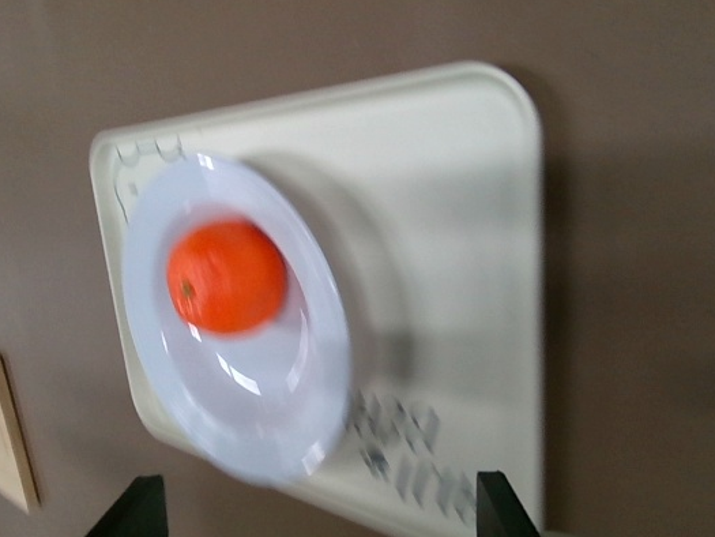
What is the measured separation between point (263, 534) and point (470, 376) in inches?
10.25

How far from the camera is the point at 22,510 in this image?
32.28 inches

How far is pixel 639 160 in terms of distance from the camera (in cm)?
21.6

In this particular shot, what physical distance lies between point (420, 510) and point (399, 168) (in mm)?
205

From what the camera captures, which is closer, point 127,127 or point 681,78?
point 681,78

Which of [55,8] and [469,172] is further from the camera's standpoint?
[55,8]

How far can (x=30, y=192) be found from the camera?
562 mm

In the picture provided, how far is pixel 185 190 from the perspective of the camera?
0.368m

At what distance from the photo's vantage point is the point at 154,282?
42.2cm

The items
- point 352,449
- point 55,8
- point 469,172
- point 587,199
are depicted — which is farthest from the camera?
point 55,8

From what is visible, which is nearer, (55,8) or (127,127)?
(127,127)

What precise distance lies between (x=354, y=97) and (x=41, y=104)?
1.239 ft

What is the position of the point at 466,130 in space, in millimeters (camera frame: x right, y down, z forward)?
(52, -66, 254)

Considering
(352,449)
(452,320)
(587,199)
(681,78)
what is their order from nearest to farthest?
(681,78) < (587,199) < (452,320) < (352,449)

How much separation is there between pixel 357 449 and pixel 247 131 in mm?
219

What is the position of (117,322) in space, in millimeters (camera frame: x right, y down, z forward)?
(-233, 52, 508)

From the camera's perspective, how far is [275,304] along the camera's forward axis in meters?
0.327

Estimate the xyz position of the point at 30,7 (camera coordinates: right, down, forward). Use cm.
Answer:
(-29.7, -23.7, 48.3)

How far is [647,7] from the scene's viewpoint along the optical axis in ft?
0.674

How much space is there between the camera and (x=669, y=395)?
0.225 m

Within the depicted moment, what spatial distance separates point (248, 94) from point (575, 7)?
0.201 meters

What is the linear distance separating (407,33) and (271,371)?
0.239 meters

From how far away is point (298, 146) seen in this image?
0.321 meters
